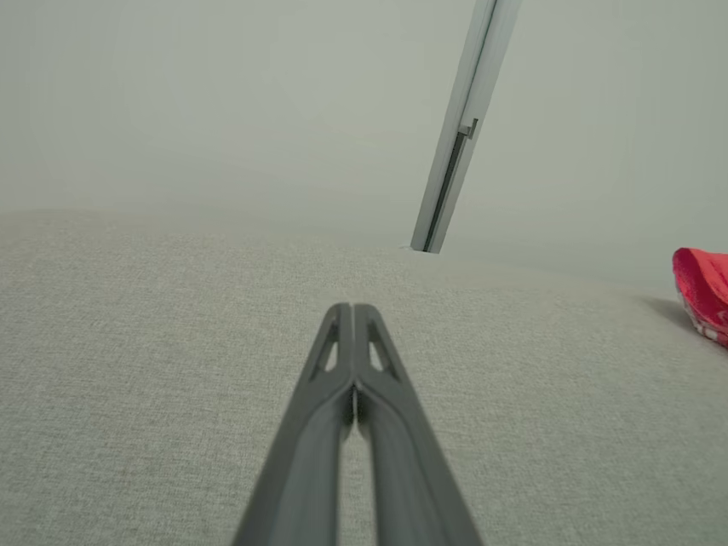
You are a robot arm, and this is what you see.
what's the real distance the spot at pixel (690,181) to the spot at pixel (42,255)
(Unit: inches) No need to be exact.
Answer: Approximately 40 in.
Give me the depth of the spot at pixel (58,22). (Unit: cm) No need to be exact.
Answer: About 64 cm from the camera.
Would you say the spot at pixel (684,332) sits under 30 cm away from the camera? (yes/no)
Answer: no
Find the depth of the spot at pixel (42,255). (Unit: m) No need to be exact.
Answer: It's 0.36 m away.
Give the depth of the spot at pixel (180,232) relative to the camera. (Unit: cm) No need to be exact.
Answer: Maybe 44 cm.
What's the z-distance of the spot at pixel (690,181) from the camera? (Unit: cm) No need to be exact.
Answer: About 80 cm.
